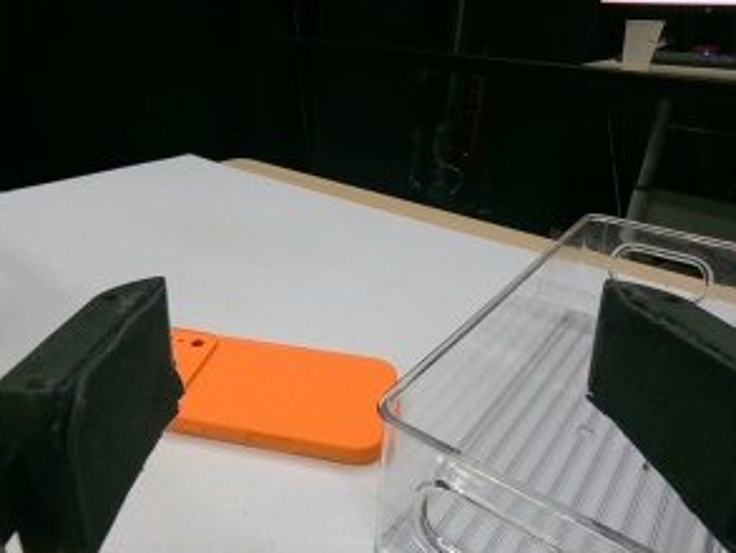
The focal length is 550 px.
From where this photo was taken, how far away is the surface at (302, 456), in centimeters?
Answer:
about 25.8 centimeters
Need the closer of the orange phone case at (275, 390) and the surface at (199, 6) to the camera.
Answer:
the orange phone case at (275, 390)
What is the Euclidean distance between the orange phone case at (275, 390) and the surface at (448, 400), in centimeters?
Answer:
about 9.4 centimeters
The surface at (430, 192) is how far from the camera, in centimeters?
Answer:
about 209.1 centimeters
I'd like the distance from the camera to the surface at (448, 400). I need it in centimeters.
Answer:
about 23.8 centimeters
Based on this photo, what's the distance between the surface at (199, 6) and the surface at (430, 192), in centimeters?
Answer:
about 108.7 centimeters
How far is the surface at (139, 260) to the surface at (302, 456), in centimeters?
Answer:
about 26.1 centimeters
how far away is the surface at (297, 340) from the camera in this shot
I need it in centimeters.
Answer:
about 34.7 centimeters
